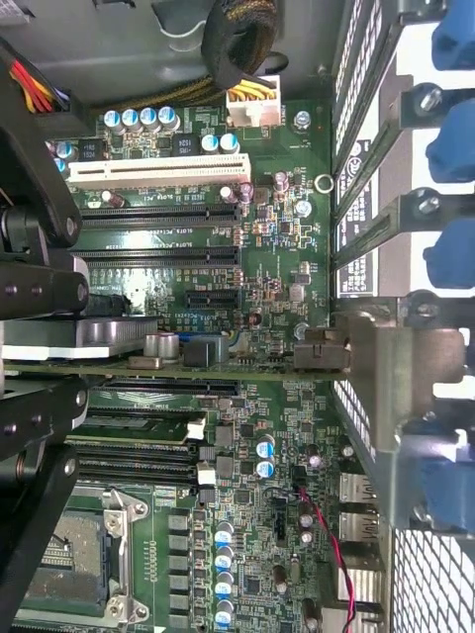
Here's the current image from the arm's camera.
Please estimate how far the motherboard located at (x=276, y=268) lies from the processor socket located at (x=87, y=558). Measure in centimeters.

17.9

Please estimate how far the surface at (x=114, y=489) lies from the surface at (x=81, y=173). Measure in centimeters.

15.8

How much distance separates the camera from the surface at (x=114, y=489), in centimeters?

20.0

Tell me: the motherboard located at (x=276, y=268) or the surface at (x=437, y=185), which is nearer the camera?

surface at (x=437, y=185)

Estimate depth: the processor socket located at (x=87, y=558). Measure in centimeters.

20.2

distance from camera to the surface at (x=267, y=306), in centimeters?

18.8

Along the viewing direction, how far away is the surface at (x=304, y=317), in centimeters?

18.6

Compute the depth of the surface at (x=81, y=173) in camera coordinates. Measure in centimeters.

18.3

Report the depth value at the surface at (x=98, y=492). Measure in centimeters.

20.1

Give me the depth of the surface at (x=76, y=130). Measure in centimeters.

18.6

